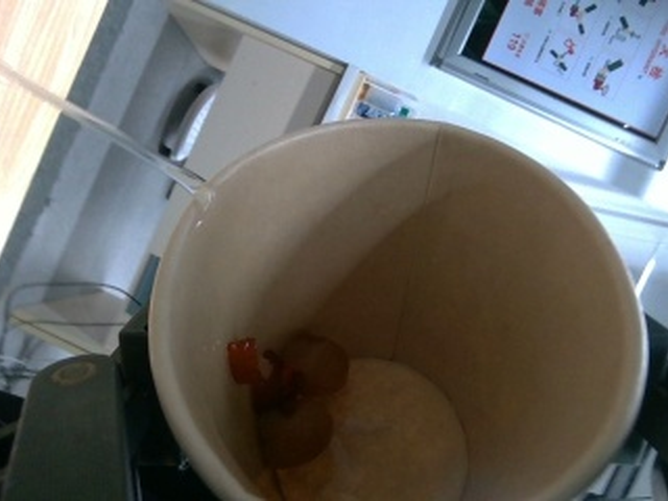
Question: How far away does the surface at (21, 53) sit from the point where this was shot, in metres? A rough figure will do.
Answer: Around 0.35 metres.

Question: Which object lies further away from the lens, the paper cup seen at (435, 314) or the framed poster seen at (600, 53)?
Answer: The framed poster.

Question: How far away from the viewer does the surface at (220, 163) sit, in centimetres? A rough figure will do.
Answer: Around 146 centimetres.

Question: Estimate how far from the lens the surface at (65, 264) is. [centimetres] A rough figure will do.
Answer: Around 161 centimetres.

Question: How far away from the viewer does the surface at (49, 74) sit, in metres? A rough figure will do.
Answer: Around 0.39 metres.

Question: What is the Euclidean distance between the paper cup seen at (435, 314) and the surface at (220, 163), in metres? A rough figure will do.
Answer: Around 1.41 metres.

